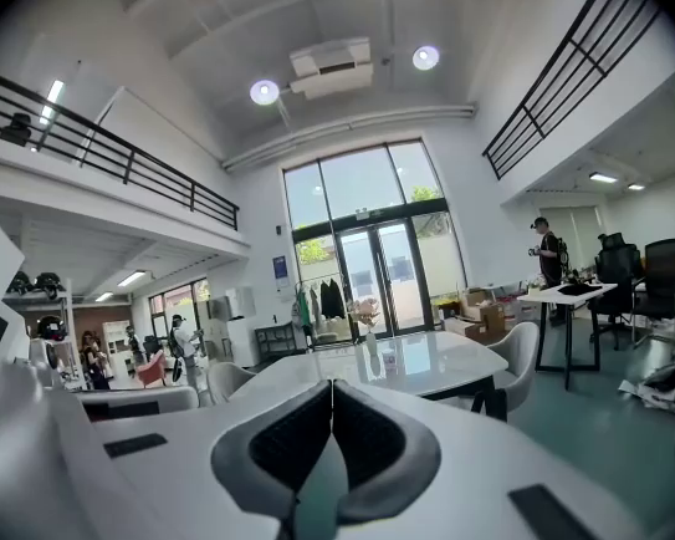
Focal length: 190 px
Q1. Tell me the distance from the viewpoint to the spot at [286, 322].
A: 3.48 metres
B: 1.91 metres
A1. A

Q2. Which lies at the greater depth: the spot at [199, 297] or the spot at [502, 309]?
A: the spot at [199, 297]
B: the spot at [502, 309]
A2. A

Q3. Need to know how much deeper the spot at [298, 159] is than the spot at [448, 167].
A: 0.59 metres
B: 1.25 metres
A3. A

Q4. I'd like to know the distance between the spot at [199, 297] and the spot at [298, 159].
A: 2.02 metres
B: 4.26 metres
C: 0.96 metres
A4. B

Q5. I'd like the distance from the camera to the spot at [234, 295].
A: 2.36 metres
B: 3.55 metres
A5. B

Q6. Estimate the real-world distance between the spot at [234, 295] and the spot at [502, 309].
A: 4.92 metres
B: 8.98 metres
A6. A

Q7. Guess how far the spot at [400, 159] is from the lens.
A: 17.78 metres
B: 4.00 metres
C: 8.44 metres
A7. B

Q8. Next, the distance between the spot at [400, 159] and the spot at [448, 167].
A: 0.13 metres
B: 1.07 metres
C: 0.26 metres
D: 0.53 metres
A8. B

